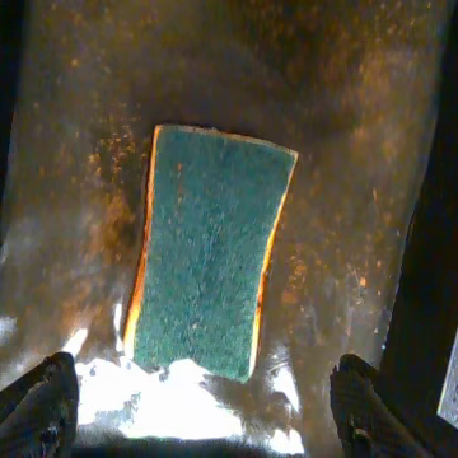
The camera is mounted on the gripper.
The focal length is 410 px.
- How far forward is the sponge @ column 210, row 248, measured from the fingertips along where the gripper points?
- Approx. 6.0 cm.
